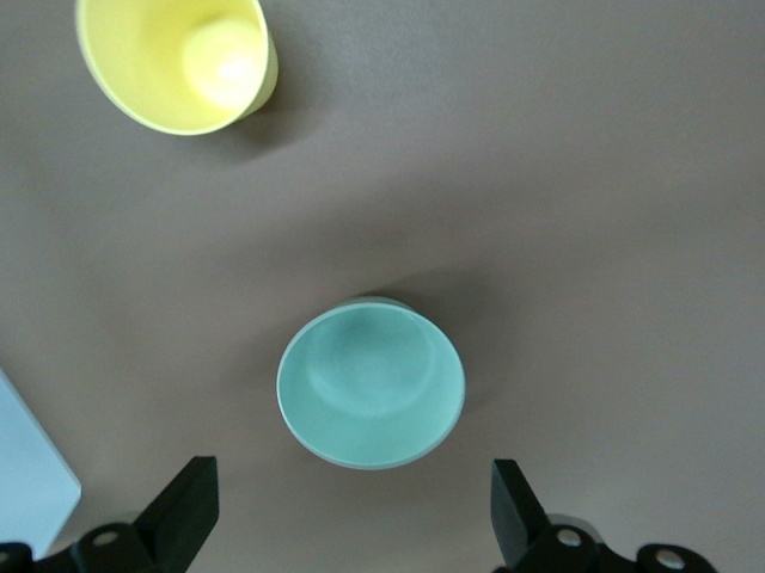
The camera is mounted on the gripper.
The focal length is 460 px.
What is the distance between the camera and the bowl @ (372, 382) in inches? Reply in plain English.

The camera depth at the bowl @ (372, 382) is 13.2 inches.

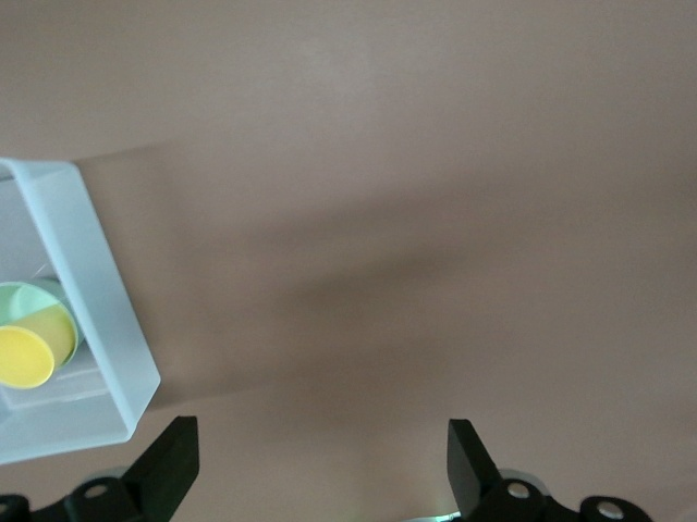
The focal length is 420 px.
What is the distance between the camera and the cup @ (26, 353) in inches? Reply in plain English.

The camera depth at the cup @ (26, 353) is 17.7 inches.

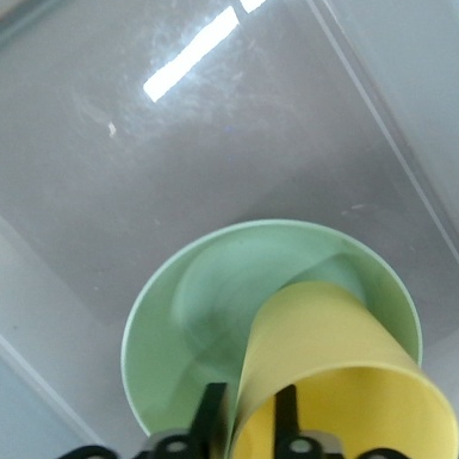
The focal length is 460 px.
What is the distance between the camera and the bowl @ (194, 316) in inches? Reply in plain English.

The camera depth at the bowl @ (194, 316) is 8.9 inches.

